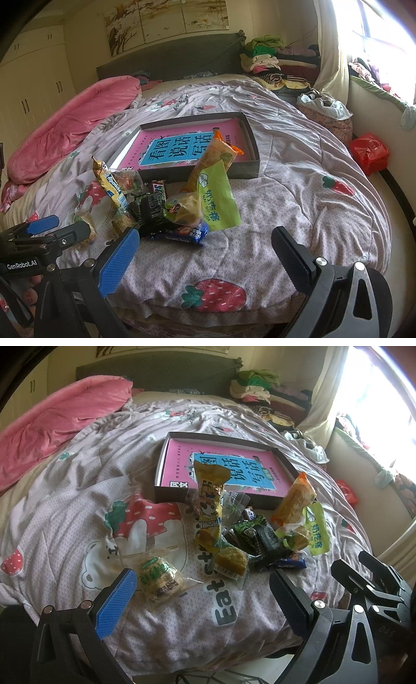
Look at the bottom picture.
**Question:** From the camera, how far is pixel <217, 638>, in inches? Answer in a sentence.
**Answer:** The distance between the lens and pixel <217, 638> is 5.6 in.

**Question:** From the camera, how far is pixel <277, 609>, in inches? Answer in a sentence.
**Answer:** The distance between the lens and pixel <277, 609> is 6.4 in.

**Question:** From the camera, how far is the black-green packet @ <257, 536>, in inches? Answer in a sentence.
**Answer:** The distance between the lens and the black-green packet @ <257, 536> is 7.5 in.

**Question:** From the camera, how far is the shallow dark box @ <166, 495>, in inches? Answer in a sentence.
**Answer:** The distance between the lens and the shallow dark box @ <166, 495> is 8.7 in.

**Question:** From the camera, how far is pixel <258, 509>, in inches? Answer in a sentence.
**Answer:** The distance between the lens and pixel <258, 509> is 10.2 in.

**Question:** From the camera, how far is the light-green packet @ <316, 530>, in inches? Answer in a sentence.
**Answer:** The distance between the lens and the light-green packet @ <316, 530> is 7.6 in.

